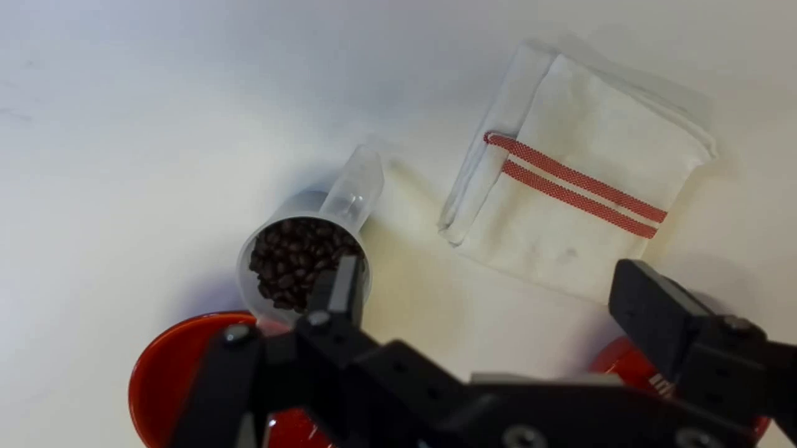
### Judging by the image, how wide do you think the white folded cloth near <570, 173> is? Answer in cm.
17.0

